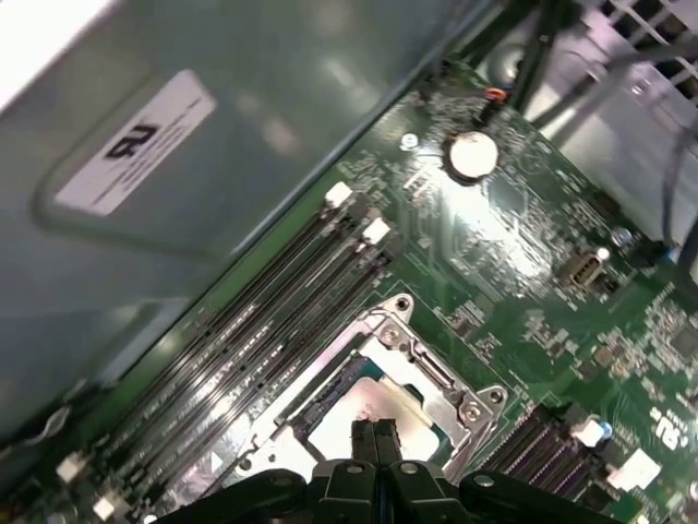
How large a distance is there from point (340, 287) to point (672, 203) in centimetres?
16.1

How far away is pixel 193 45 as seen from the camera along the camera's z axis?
6.6cm

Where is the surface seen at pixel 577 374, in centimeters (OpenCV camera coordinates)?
(9.9, 4.6, 18.4)

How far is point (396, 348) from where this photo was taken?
0.585 ft

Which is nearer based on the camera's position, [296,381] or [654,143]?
[296,381]

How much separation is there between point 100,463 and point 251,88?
16.0 centimetres

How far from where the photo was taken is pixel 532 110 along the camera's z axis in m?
0.205

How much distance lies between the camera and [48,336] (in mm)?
106

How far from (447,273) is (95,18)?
0.156 meters

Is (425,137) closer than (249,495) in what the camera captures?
No

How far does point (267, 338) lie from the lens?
0.595 ft

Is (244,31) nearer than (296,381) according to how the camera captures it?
Yes

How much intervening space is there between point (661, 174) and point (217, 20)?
8.49 inches

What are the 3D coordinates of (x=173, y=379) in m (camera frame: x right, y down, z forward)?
(-0.072, 0.047, 0.180)

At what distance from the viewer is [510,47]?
206 mm

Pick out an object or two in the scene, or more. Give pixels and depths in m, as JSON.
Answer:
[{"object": "metal-framed socket", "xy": [443, 377], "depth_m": 0.177}, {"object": "cpu", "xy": [334, 427], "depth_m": 0.174}]

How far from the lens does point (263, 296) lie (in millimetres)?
182

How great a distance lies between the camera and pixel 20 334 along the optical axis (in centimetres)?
9.4
